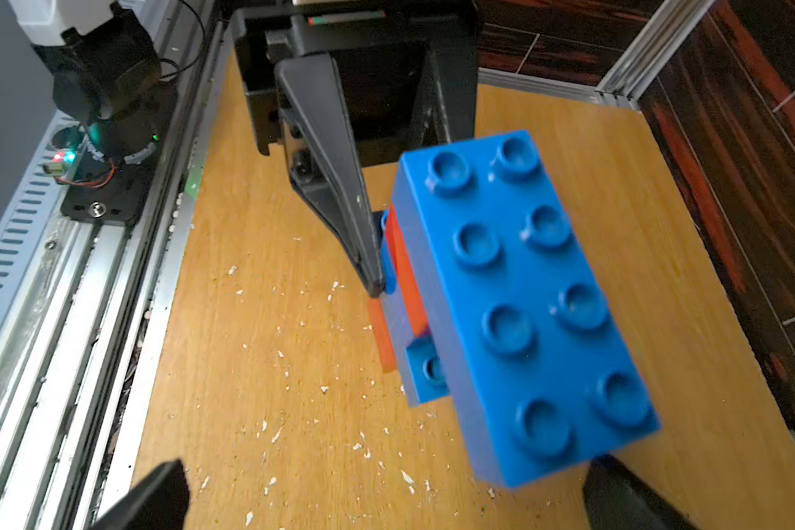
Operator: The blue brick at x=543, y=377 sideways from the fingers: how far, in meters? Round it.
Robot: right by 0.03 m
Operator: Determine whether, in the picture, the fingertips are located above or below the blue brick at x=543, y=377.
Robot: below
